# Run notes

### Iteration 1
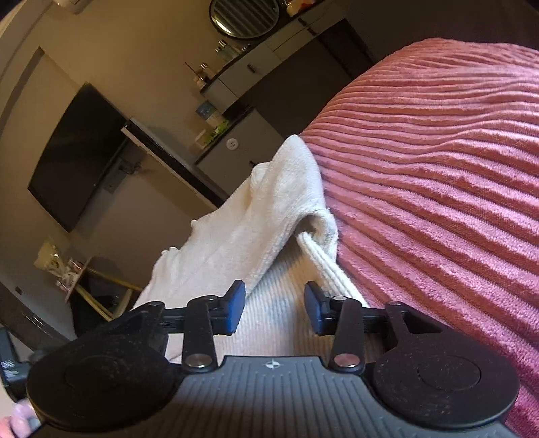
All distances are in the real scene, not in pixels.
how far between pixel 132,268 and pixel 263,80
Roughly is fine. ~65 inches
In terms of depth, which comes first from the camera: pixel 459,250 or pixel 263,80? pixel 459,250

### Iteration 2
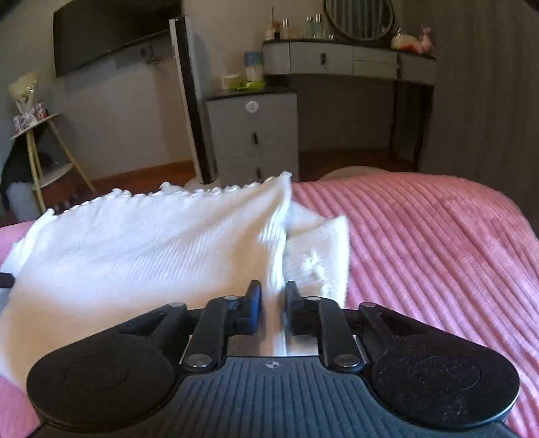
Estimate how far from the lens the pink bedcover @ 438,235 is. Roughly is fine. ~8 inches
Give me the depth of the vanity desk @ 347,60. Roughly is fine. ~35 inches
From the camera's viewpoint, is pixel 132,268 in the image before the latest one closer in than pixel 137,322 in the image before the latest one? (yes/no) no
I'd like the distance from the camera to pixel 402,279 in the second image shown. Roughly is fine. ~7 inches
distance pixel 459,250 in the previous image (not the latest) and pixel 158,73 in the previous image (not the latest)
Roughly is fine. ~64 inches
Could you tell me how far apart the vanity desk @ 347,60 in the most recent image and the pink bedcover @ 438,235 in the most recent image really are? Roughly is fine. ~40 inches
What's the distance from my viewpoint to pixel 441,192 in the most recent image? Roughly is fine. ~10 inches
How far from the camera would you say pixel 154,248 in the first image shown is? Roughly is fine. ~68 inches
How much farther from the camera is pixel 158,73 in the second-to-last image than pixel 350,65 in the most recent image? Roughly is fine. 11 inches
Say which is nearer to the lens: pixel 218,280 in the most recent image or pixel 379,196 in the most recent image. pixel 218,280 in the most recent image
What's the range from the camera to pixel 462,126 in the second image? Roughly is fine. ~33 inches
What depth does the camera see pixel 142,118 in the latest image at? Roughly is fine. ~53 inches
